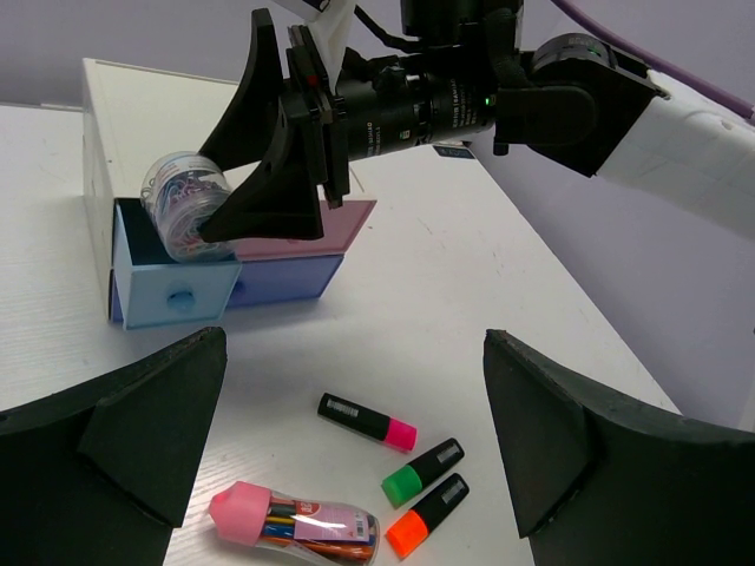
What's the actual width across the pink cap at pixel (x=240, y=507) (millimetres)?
Roughly 43 millimetres

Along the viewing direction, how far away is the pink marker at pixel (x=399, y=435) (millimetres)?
Roughly 469 millimetres

